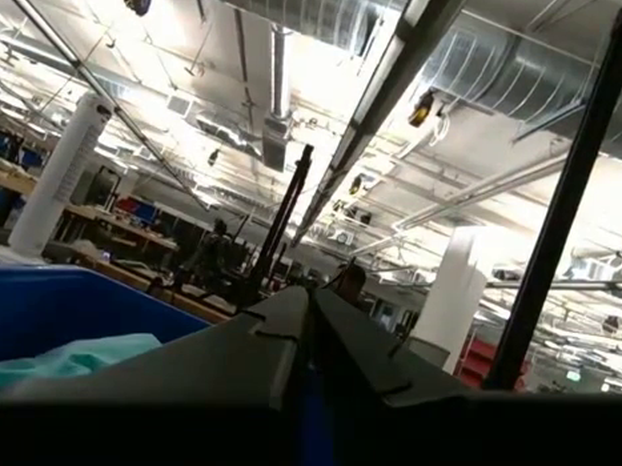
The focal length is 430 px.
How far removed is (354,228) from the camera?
15.572ft

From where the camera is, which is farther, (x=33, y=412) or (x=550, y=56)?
(x=550, y=56)

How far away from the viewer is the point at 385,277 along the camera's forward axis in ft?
15.766

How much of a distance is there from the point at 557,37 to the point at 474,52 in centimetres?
40.5

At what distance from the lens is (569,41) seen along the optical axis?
2.161 meters

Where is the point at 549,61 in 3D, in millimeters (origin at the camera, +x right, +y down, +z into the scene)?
(1083, -782, 2064)

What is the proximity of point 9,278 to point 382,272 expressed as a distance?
4.552 metres

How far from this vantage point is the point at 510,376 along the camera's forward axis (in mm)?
633

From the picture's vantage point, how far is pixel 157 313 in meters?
0.600

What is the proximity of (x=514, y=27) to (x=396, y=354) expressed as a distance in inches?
99.48

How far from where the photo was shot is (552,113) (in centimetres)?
221.4

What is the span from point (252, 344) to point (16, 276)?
0.461 meters

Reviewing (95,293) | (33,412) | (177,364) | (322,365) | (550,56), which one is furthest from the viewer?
(550,56)

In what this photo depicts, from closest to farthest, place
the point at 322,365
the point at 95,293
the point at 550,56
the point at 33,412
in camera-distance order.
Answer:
1. the point at 33,412
2. the point at 322,365
3. the point at 95,293
4. the point at 550,56

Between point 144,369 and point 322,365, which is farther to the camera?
point 322,365

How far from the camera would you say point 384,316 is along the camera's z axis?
15.454 feet

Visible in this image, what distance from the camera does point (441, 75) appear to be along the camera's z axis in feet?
7.418

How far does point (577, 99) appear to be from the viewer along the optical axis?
2.115 meters

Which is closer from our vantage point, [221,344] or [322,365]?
[221,344]

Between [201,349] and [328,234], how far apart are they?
15.278ft

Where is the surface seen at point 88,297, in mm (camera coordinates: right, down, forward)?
(-311, 90, 574)

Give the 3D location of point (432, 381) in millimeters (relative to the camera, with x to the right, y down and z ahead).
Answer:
(17, 21, 63)

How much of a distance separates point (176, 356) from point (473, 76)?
2438 mm
